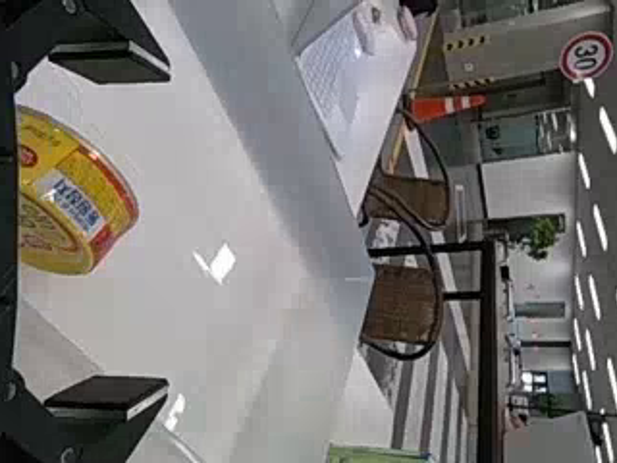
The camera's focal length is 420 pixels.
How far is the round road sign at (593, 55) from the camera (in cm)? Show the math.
Physical size: about 45.5 cm
Edges: (562, 55), (612, 55)
Size in pixels = 612 - 562 = 50 px
Distance from the camera = focal length * physical size / size in pixels = 420 * 45.5 / 50 = 382.2 cm
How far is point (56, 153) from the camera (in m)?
0.172
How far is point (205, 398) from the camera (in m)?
0.335
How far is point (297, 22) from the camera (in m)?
0.784
